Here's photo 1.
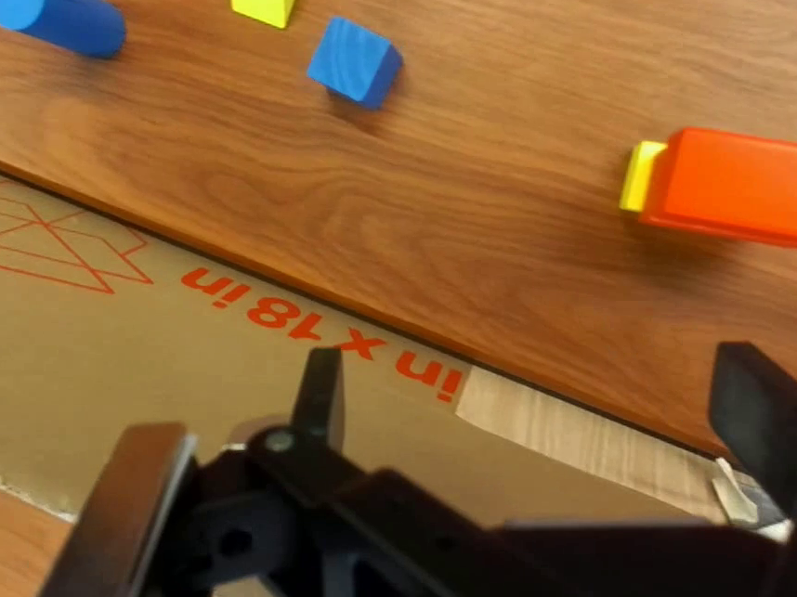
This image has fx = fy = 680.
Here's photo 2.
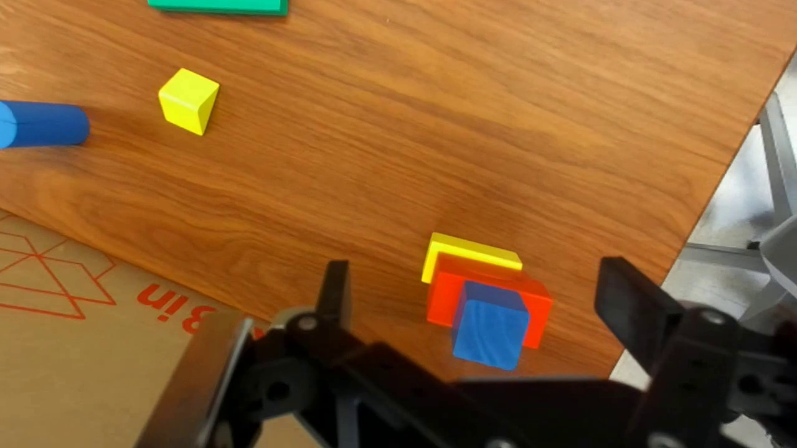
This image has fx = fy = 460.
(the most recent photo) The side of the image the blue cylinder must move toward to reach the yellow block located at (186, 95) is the right.
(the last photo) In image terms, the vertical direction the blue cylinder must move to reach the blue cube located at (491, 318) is down.
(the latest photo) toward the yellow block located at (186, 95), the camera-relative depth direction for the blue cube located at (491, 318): farther
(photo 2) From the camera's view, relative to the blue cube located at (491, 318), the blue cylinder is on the left.
